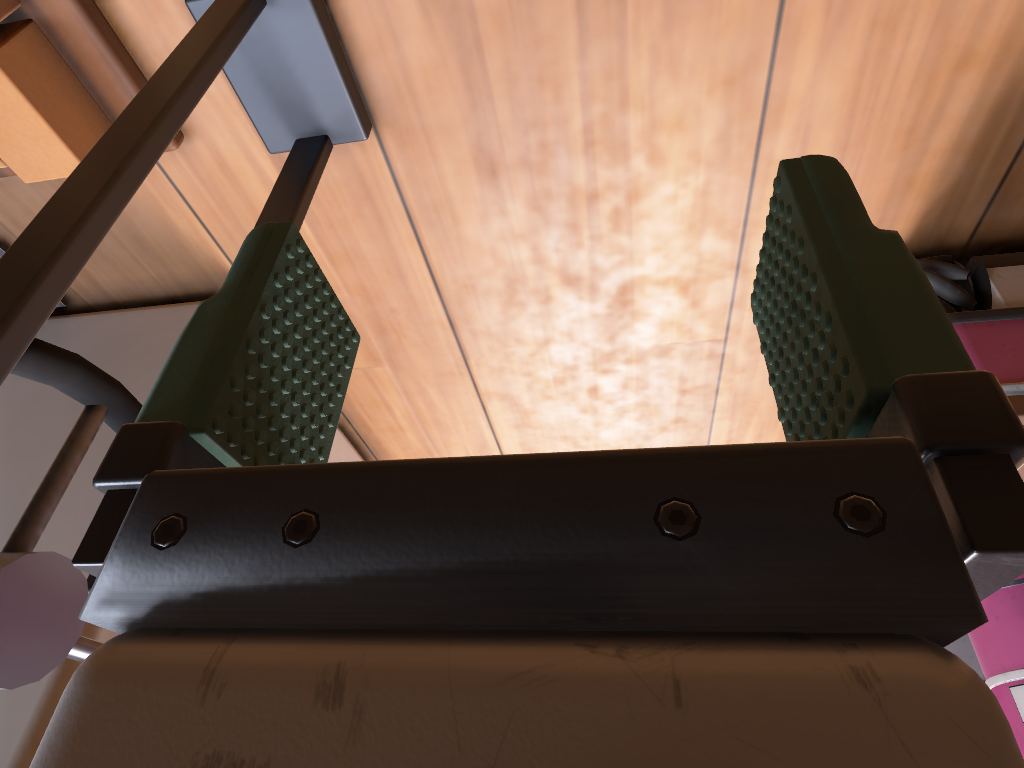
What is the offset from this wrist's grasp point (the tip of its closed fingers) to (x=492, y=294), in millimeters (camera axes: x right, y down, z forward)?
(-33, -105, 732)

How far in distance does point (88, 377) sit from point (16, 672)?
0.152 metres

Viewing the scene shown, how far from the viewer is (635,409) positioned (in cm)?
108.3

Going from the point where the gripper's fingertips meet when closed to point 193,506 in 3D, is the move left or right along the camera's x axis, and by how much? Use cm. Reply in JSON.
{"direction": "left", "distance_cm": 4.5}

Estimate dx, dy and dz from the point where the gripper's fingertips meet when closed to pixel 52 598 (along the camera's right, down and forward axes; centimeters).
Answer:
(-22.7, 13.0, 15.5)

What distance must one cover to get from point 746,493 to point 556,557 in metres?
0.021

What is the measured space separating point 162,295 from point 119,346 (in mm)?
110

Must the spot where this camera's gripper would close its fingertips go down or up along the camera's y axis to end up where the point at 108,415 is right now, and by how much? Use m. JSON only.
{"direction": "down", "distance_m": 0.045}

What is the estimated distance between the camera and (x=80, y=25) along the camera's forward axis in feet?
1.825

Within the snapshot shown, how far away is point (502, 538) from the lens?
6.4cm

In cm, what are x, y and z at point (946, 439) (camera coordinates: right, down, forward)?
(5.0, 0.6, 6.7)

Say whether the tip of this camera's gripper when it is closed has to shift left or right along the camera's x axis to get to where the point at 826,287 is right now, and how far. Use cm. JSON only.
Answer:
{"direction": "right", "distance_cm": 4.2}

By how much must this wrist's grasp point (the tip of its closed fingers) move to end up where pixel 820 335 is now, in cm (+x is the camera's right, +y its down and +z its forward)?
(4.2, 1.9, -4.0)

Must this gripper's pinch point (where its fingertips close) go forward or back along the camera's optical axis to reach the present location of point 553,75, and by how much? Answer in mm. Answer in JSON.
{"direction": "forward", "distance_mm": 474}

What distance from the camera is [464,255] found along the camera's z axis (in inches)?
31.61

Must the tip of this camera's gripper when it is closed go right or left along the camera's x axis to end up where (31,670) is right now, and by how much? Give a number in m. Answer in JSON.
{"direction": "left", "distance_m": 0.227}

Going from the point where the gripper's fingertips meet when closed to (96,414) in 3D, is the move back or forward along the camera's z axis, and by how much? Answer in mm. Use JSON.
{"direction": "forward", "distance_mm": 215}

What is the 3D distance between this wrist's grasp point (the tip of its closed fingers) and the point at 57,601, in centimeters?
30.6

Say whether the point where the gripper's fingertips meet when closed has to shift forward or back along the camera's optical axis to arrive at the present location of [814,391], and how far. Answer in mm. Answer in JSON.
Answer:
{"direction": "back", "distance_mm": 36}

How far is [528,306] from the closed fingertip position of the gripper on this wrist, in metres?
0.755
